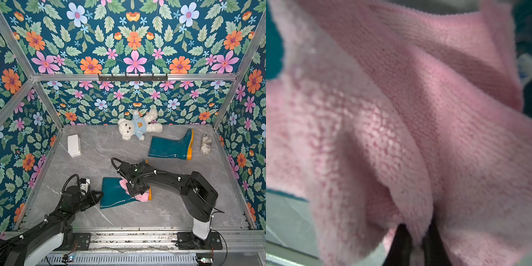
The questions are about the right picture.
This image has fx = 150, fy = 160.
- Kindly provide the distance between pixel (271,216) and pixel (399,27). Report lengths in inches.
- It comes to 8.9 in.
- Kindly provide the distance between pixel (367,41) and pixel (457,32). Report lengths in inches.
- It comes to 1.9 in.
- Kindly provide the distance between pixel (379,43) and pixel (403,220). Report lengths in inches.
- It comes to 3.1 in.
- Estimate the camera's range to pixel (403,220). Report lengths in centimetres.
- Approximately 7.1 cm.
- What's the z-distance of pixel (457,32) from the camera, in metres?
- Roughly 0.077 m from the viewpoint.
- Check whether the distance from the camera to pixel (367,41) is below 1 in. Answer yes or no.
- no
